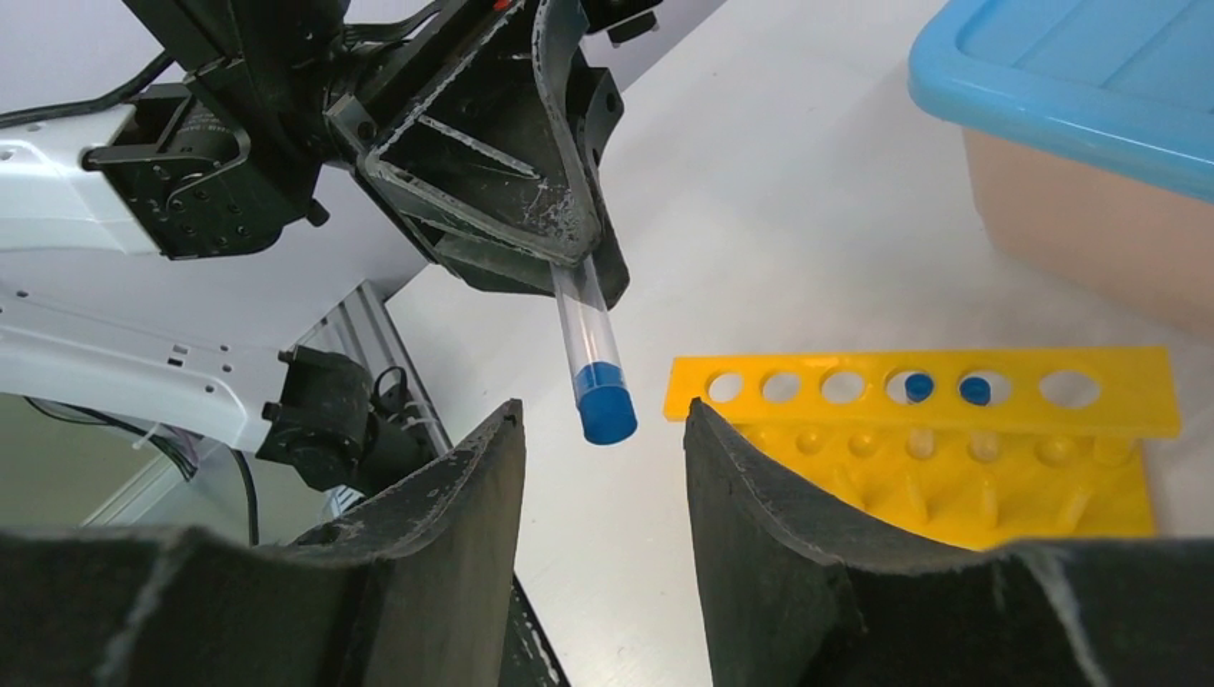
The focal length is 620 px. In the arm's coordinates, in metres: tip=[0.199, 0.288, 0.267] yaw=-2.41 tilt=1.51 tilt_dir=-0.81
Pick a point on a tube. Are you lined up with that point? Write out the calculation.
Tube: pixel (596, 371)
Going straight down, the gripper lands at: (605, 413)
Gap right in the image ~ 0.003 m
Gap up in the image ~ 0.006 m
Image right, in the arm's axes = (cos(yaw), sin(yaw)) = (cos(-2.41), sin(-2.41)) = (-0.744, -0.668)
Image up, in the arm's axes = (-sin(yaw), cos(yaw)) = (0.668, -0.744)
Move = gap right * image right + gap up * image up = 0.003 * (-0.744, -0.668) + 0.006 * (0.668, -0.744) = (0.002, -0.006) m
Goal = tip + move = (0.199, 0.288) + (0.002, -0.006) = (0.201, 0.282) m
Length of the move = sqrt(0.002**2 + (-0.006)**2) = 0.006 m
Lined up (within 0.02 m)? 0.006 < 0.02, so yes
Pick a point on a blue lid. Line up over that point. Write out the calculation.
Blue lid: pixel (1077, 78)
Going straight down, the gripper lands at: (605, 413)
Gap right in the image ~ 0.176 m
Gap up in the image ~ 0.184 m
Image right, in the arm's axes = (cos(yaw), sin(yaw)) = (cos(-2.41), sin(-2.41)) = (-0.744, -0.668)
Image up, in the arm's axes = (-sin(yaw), cos(yaw)) = (0.668, -0.744)
Move = gap right * image right + gap up * image up = 0.176 * (-0.744, -0.668) + 0.184 * (0.668, -0.744) = (-0.008, -0.254) m
Goal = tip + move = (0.199, 0.288) + (-0.008, -0.254) = (0.191, 0.034) m
Length of the move = sqrt((-0.008)**2 + (-0.254)**2) = 0.254 m
Already lined up (within 0.02 m)? 0.254 >= 0.02, so no
